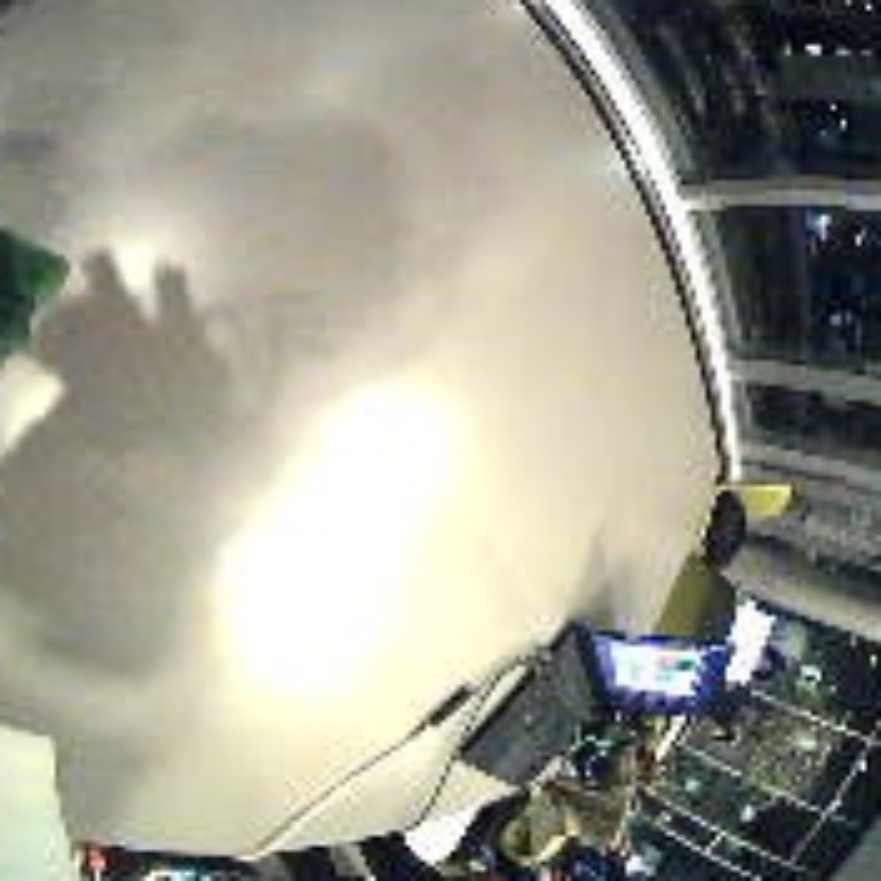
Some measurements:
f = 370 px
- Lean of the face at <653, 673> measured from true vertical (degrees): 22
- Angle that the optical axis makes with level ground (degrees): 52
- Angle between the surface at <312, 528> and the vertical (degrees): 90
